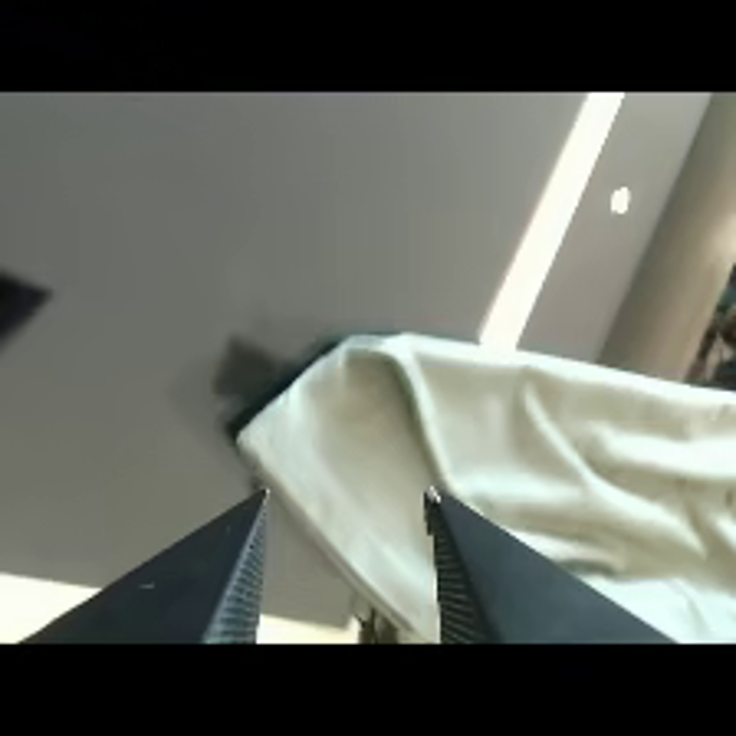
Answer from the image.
Operator: For the spot at pixel (691, 606) and the spot at pixel (152, 326), which is farther from the camera? Use a full sentence.
Robot: Between the spot at pixel (691, 606) and the spot at pixel (152, 326), the one lying at greater depth is the spot at pixel (691, 606).
Operator: What distance is the spot at pixel (241, 261) from the camera at? Use a full sentence.
Robot: The spot at pixel (241, 261) appears at a camera distance of 11.6 inches.
Operator: In this picture, how far from the camera is the spot at pixel (271, 412)? Use a full sentence.
Robot: Measured from the camera, the spot at pixel (271, 412) is 12.0 inches away.
Operator: What is the depth value of the spot at pixel (642, 353)? Use a full sentence.
Robot: The spot at pixel (642, 353) is at a depth of 17.3 inches.
Operator: Judging from the image, how far is the spot at pixel (642, 353) from the spot at pixel (708, 484)? Use a full sentence.
Robot: distance from the spot at pixel (642, 353) to the spot at pixel (708, 484) is roughly 4.5 inches
Operator: Please give distance of the spot at pixel (271, 412) from the spot at pixel (152, 326). Use a full sentence.
Robot: Going straight from the spot at pixel (271, 412) to the spot at pixel (152, 326) covers 2.2 inches.
